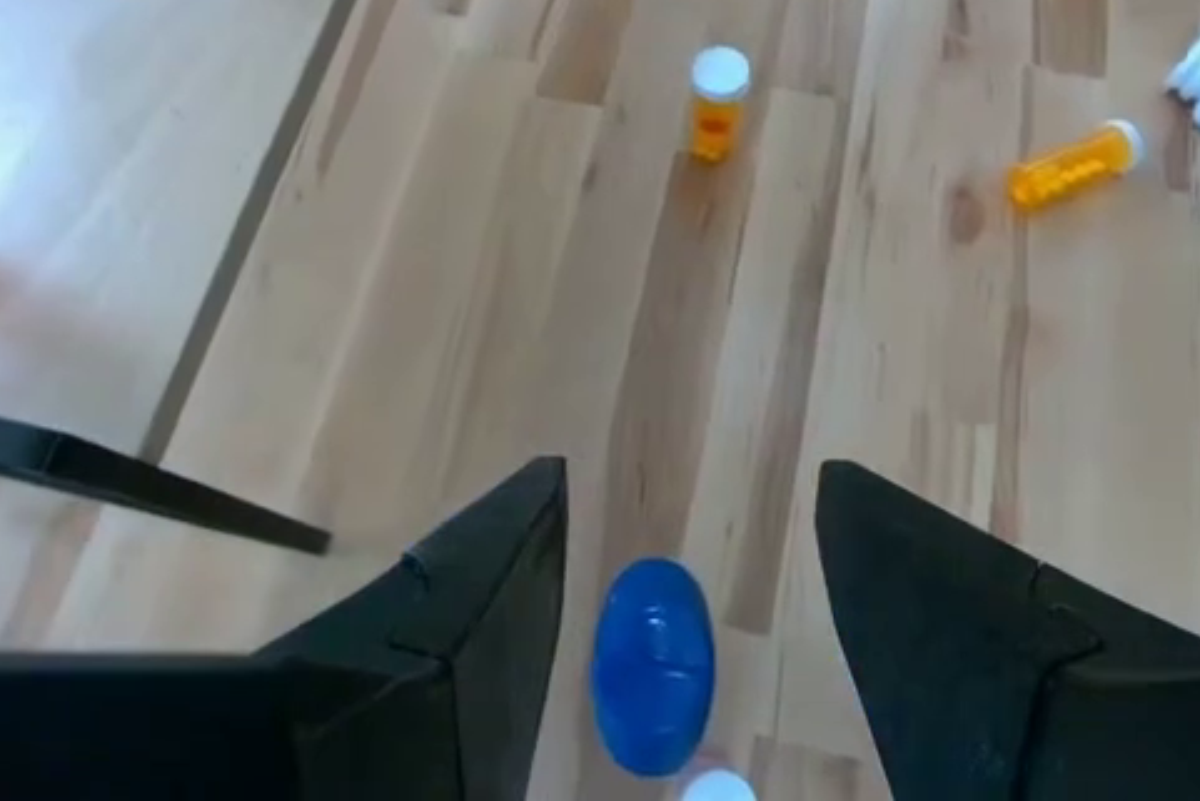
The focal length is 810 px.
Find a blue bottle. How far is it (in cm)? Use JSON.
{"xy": [654, 667], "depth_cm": 26.3}
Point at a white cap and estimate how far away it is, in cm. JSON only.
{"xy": [719, 73], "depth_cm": 37.1}
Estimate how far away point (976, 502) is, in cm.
36.5
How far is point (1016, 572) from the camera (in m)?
0.07
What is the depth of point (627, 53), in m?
0.45
